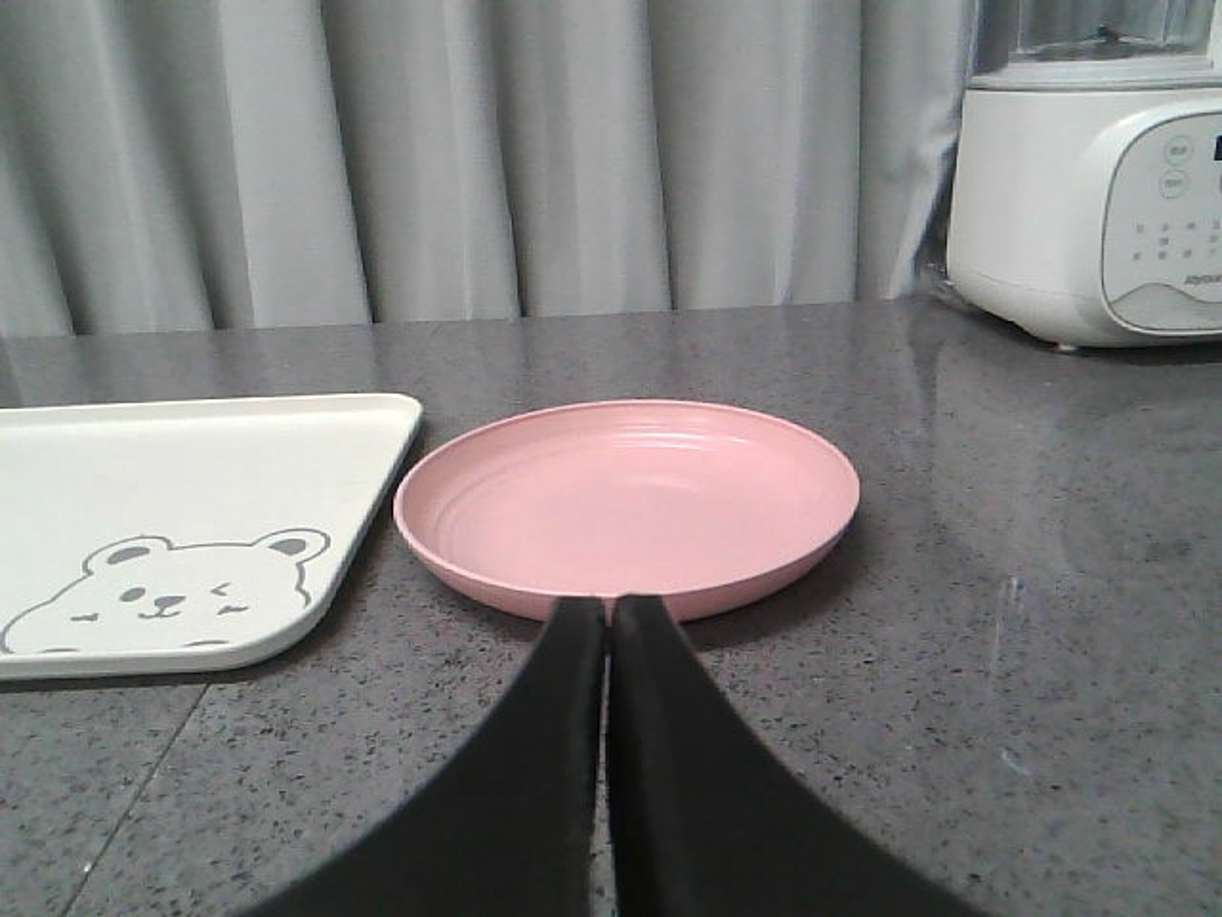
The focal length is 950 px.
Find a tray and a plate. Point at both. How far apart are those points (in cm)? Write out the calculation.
Tray: at (180, 535), depth ≈ 43.3 cm
Plate: at (694, 505), depth ≈ 43.4 cm
Offset across the image ≈ 23.4 cm
Depth offset = 43.4 - 43.3 = 0.1 cm
Straight-line distance = √(offset across the image² + depth offset²) = √(23.4² + 0.1²) = 23.4 cm
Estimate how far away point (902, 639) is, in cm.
34.3
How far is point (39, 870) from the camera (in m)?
0.26
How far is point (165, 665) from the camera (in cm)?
33.4
